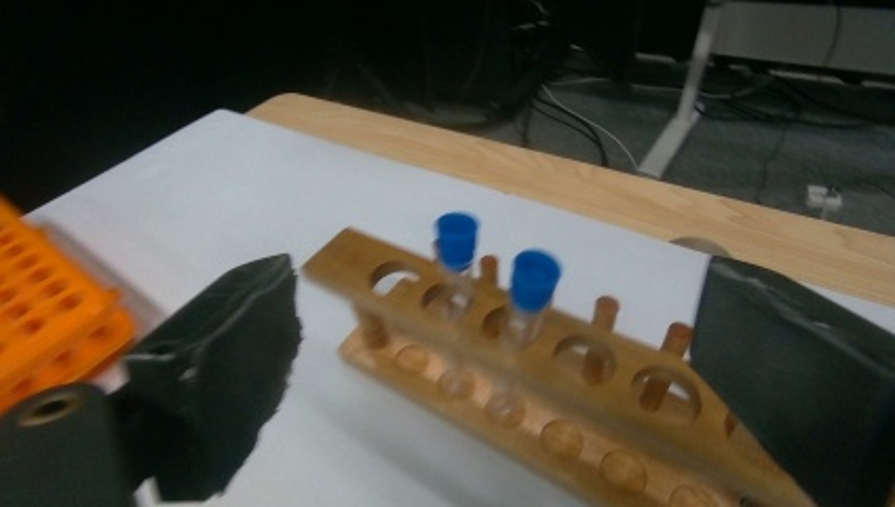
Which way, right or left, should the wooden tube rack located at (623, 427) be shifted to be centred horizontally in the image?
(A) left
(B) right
(A)
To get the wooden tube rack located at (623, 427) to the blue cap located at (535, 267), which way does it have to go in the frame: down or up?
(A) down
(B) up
(B)
